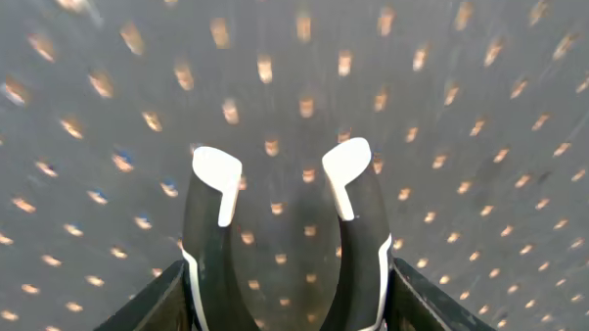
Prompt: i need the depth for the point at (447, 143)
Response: 4.9 in.

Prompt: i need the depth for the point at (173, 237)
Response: 4.9 in.

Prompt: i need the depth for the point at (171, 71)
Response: 3.8 in.

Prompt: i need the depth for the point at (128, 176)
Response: 4.4 in.

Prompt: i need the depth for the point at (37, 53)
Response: 3.5 in.

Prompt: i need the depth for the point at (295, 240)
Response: 5.2 in.

